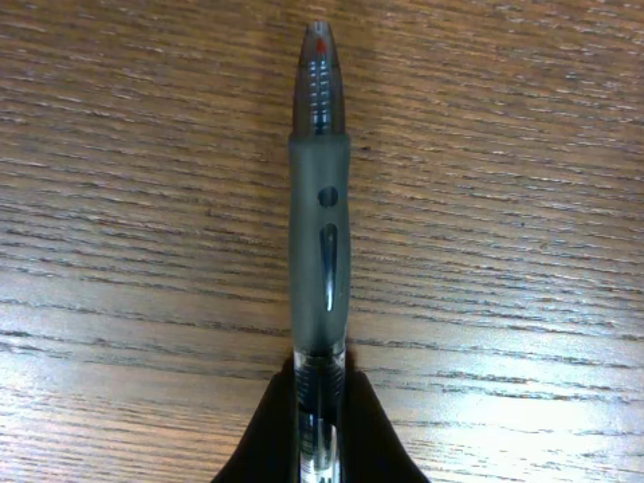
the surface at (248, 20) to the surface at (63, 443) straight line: 0.101 meters
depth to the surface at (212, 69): 0.077 meters
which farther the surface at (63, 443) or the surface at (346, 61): the surface at (63, 443)
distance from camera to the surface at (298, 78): 0.076 meters
